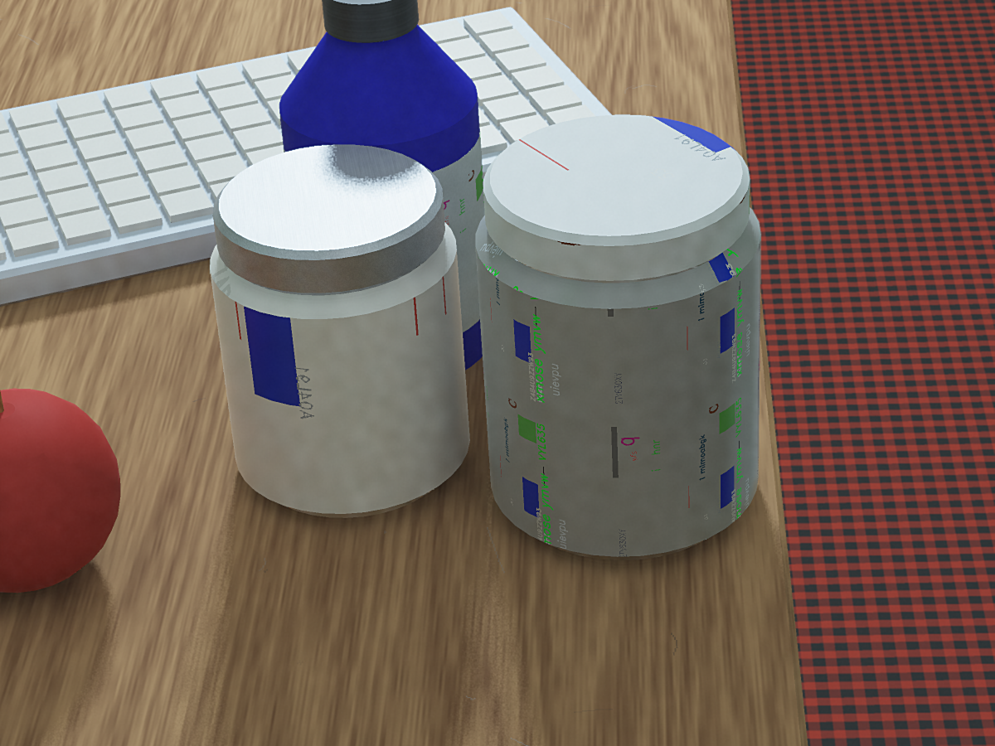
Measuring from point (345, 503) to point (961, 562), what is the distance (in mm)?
1287

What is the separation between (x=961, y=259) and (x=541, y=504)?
169.2cm

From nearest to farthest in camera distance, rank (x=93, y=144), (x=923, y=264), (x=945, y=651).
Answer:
(x=93, y=144) < (x=945, y=651) < (x=923, y=264)

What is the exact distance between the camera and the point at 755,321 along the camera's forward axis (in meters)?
0.699

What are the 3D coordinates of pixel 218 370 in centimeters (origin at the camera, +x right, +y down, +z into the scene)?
(-9.4, -0.1, 81.8)

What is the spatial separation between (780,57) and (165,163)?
189.2 centimetres

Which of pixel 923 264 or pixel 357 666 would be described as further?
pixel 923 264

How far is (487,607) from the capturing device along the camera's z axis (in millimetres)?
704

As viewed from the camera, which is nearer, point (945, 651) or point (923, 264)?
point (945, 651)

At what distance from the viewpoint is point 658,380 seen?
0.679 meters

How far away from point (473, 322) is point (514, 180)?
0.125m

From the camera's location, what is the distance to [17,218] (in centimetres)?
87.9

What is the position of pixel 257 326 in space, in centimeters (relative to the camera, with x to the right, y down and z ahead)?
(-7.0, -1.3, 70.7)

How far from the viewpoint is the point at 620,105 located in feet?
3.173

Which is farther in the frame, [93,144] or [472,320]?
[93,144]

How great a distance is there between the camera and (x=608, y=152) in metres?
0.698

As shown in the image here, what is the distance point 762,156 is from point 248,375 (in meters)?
1.861

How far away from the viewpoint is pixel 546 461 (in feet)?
2.301

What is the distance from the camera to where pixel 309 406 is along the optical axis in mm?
716

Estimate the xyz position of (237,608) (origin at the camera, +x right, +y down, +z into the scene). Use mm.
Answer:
(-76, 69, 710)

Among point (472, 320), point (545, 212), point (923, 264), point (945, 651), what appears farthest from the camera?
point (923, 264)

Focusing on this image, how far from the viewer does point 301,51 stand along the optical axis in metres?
0.984

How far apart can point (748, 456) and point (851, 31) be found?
212.4 cm
